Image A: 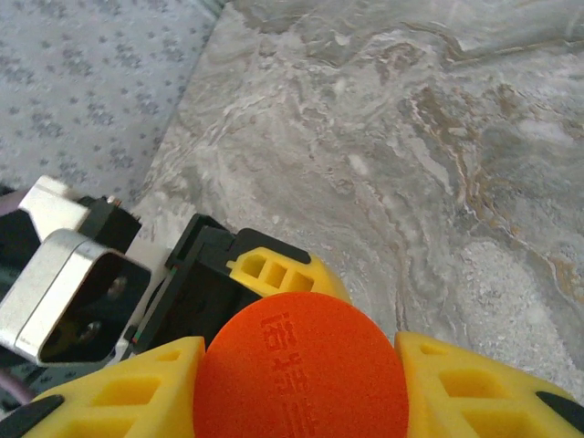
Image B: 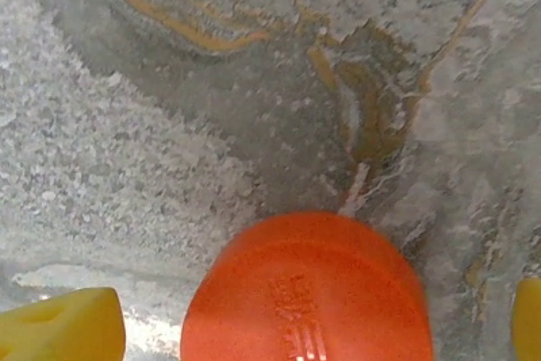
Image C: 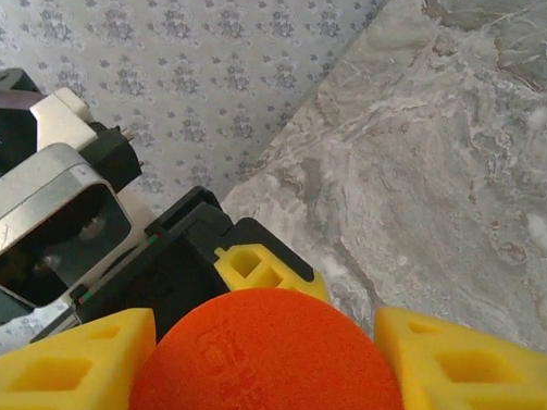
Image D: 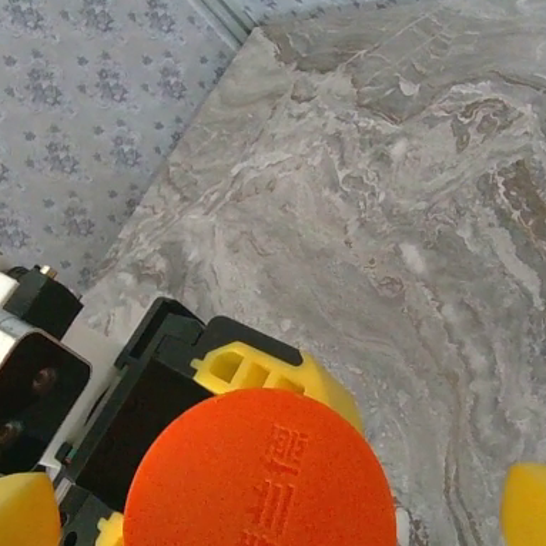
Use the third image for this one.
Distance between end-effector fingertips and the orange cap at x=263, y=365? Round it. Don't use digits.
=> one centimetre
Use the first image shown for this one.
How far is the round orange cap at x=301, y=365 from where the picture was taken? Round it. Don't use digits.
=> eight centimetres
